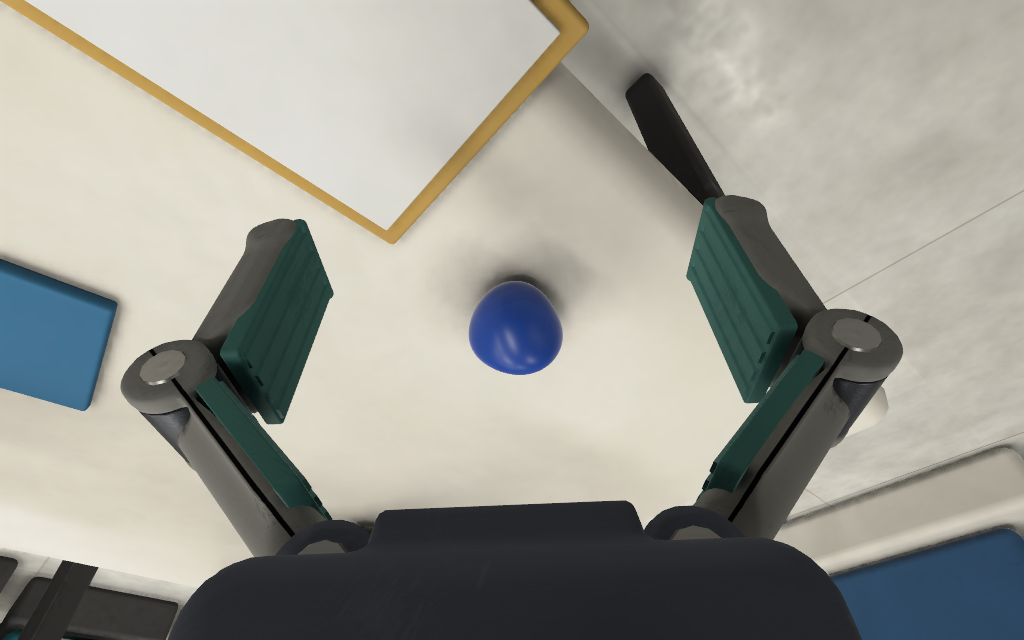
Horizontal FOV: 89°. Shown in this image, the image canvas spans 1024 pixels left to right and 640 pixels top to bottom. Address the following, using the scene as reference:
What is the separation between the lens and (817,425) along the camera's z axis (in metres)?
0.09

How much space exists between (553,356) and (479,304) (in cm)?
5.7

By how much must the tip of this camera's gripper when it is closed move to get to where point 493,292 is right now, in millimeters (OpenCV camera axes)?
(-10, 2, 185)

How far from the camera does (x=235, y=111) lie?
249mm

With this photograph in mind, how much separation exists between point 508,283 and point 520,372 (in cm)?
5.6

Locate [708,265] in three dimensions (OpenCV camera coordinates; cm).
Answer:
(4.8, -1.3, 12.6)

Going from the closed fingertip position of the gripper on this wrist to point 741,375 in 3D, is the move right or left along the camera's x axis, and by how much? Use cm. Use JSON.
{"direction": "right", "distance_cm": 5.0}

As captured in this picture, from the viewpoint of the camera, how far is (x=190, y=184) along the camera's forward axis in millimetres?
289

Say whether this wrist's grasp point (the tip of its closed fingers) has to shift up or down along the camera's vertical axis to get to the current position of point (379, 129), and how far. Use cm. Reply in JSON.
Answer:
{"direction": "up", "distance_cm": 7.5}

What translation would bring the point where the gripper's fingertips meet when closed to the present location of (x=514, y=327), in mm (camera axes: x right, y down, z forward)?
(3, 24, 173)

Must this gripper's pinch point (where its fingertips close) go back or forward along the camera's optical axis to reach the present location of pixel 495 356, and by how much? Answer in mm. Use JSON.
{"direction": "forward", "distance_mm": 181}

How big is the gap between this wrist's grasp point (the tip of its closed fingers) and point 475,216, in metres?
0.18

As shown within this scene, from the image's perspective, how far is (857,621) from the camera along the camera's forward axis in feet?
6.89

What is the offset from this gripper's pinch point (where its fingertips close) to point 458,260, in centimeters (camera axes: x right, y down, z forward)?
(-3.2, -1.9, 19.5)

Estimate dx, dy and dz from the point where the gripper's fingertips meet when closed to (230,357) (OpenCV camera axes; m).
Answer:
(-0.051, 0.026, -0.038)

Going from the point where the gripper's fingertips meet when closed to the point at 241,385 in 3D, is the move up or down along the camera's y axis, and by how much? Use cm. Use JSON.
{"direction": "down", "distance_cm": 3.2}

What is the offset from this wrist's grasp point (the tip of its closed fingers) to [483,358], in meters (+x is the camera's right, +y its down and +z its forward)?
(-0.016, 0.043, 0.191)

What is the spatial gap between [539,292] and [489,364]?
55 millimetres

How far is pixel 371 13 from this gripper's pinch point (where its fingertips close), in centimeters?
15.2

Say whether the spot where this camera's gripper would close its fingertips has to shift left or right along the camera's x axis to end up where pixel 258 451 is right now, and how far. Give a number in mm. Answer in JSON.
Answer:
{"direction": "left", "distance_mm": 38}
